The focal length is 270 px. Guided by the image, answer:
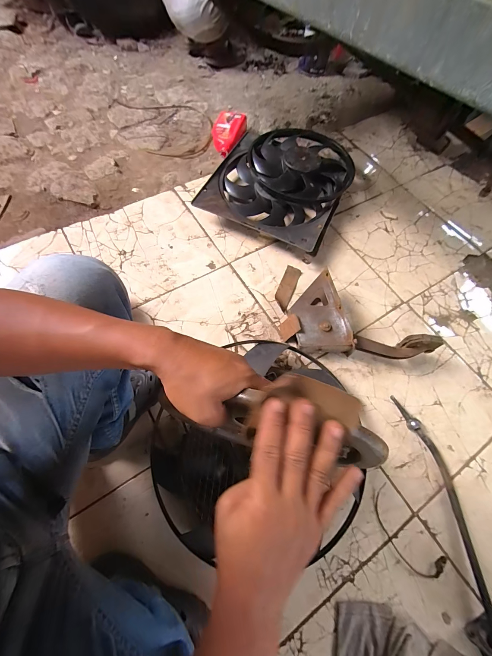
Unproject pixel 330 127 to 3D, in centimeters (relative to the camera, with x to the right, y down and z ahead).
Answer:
(36.4, -86.1, 115.8)

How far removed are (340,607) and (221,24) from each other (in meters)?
1.84

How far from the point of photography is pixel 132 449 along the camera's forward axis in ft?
2.01

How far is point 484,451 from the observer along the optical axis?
65.5 centimetres

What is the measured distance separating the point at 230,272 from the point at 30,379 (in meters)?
0.63

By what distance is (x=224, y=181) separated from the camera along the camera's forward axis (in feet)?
3.04

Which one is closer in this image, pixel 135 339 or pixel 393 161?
pixel 135 339

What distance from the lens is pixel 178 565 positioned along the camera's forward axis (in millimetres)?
526

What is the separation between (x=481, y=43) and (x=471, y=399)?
0.72m

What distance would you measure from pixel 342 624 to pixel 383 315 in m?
0.71

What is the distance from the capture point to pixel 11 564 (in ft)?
0.90

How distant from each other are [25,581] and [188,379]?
283 millimetres

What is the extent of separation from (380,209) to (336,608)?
110.6cm

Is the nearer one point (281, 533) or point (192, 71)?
point (281, 533)

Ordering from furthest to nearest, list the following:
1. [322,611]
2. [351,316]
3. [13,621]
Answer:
[351,316], [322,611], [13,621]

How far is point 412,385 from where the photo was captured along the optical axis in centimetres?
72.4

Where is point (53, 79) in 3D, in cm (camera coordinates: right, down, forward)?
(-76.1, -98.5, 106.8)

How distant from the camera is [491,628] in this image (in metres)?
0.52

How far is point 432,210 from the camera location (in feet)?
3.17

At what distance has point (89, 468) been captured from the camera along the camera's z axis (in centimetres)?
58.9

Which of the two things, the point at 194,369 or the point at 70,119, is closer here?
the point at 194,369

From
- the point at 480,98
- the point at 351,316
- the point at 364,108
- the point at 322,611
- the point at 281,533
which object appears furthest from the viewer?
the point at 364,108

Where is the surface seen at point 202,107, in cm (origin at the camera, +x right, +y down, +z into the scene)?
(-17.8, -90.5, 110.6)
